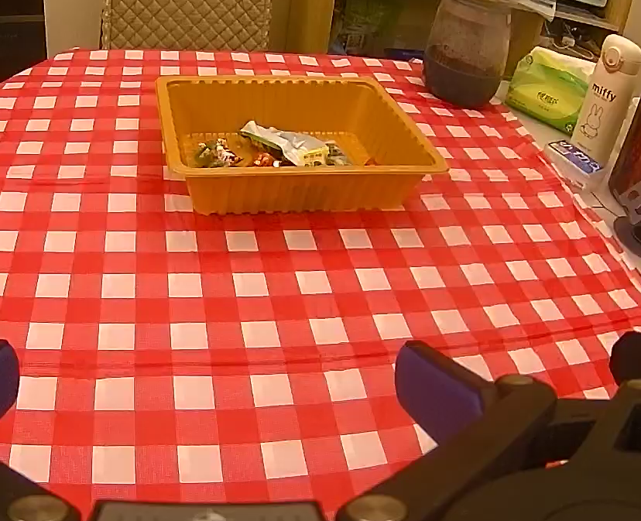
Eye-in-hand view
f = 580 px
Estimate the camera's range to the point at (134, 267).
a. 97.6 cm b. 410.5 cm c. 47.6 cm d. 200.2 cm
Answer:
c
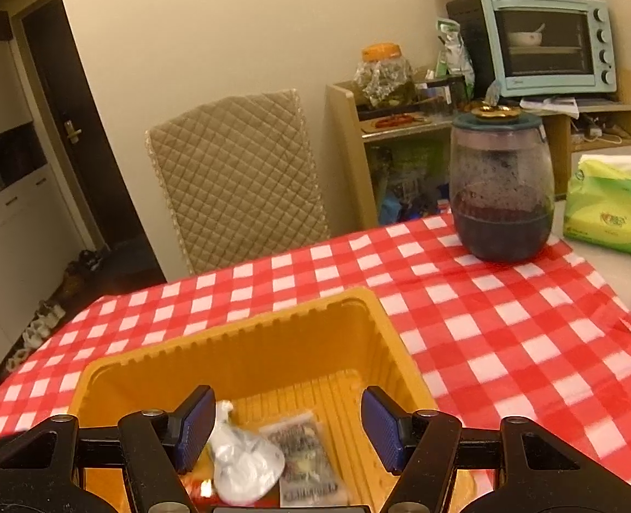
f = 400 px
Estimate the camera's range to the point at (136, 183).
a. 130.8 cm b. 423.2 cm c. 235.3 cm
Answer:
a
